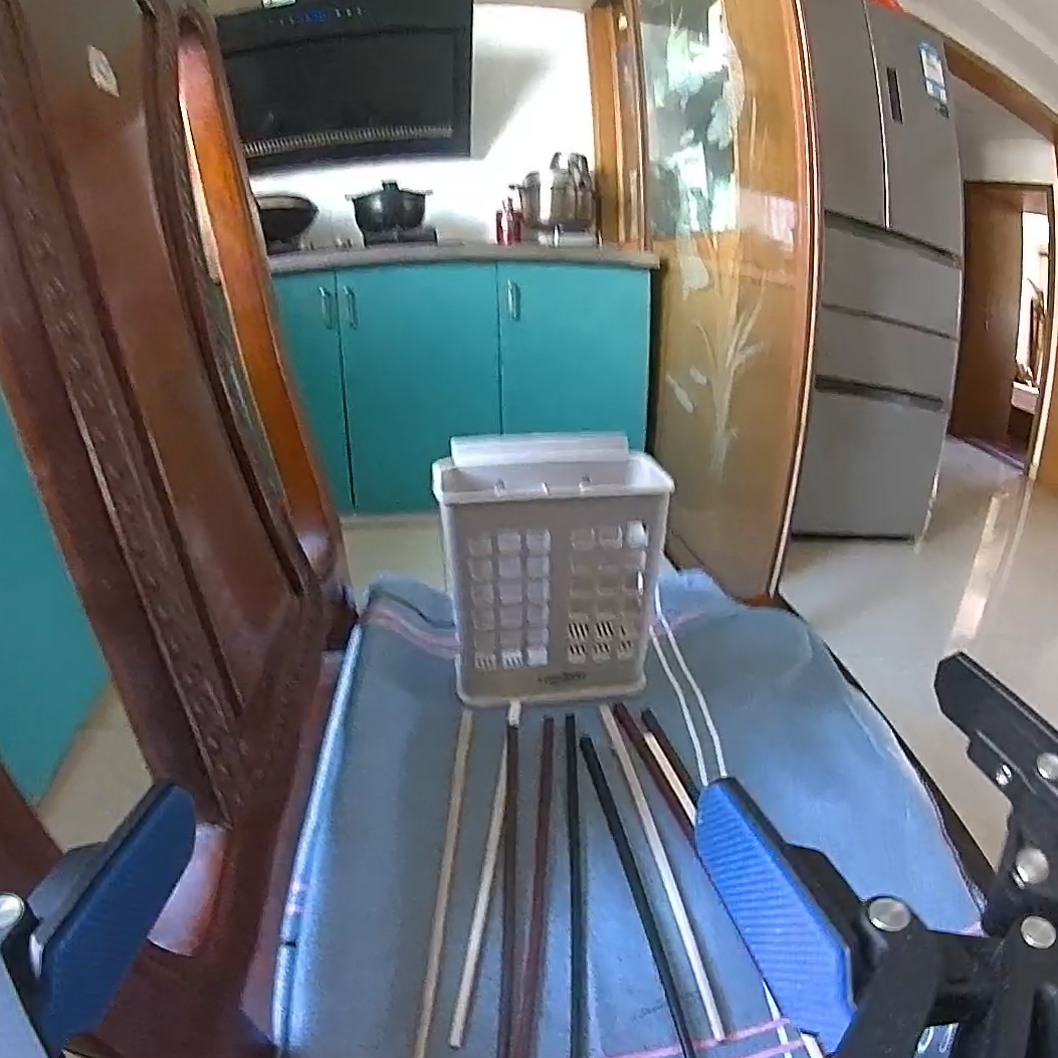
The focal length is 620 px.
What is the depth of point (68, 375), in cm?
16.1
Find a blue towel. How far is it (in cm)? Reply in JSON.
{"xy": [802, 689], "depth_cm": 39.3}
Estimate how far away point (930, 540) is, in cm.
171.5
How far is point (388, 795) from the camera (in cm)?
34.7
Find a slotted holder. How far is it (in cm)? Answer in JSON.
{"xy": [551, 589], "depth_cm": 38.3}
